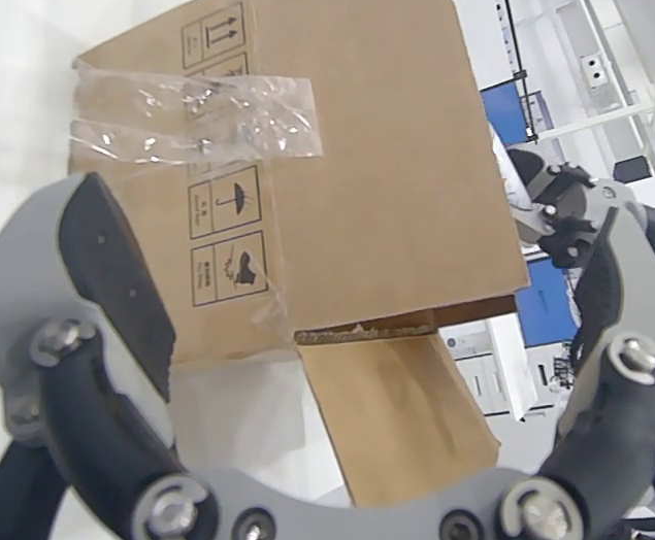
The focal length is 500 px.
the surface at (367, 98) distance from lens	26.8 centimeters
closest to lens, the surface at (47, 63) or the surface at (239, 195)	the surface at (239, 195)
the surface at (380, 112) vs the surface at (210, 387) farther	the surface at (210, 387)
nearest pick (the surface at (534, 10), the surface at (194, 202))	the surface at (194, 202)
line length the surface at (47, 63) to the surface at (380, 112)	25.4 centimeters
